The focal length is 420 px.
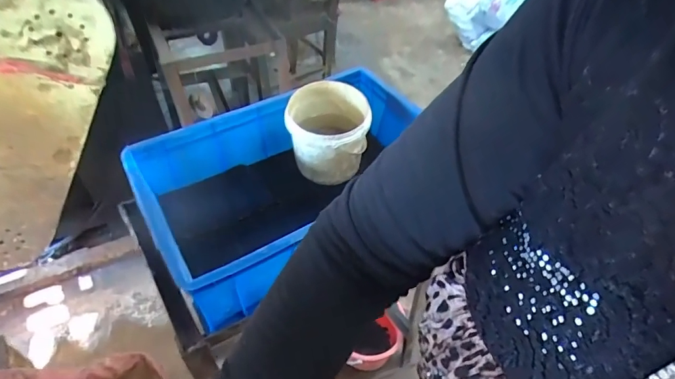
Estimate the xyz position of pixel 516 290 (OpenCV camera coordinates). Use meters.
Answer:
(0.091, 0.051, 0.213)

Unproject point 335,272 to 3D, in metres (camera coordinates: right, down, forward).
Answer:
(-0.001, 0.058, 0.294)

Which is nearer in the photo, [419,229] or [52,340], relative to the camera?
[419,229]

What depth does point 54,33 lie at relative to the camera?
3.024 ft

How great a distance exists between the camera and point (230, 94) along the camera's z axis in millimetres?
2197

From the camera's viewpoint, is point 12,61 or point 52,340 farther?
point 52,340

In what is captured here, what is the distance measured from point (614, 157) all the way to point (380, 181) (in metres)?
0.13

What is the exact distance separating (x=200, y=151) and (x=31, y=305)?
0.97 m

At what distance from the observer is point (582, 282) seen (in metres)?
0.18

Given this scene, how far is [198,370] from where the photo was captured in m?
0.65

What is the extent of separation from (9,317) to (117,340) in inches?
13.55

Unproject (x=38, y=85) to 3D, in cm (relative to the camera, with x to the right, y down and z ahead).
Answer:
(-67.1, -23.3, 94.5)

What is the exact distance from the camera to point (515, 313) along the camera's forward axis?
0.21m

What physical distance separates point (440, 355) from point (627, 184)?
129 mm

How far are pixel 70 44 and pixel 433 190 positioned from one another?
1.01m

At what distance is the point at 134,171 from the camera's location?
0.72 metres

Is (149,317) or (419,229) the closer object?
(419,229)

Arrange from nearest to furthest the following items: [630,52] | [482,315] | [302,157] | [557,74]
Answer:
[630,52] → [557,74] → [482,315] → [302,157]

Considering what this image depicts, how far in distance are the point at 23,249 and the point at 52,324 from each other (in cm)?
26.4

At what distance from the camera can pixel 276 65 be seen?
8.067ft

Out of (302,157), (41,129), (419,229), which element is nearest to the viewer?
(419,229)

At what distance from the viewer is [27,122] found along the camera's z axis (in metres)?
0.98

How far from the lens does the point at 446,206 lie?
9.86 inches
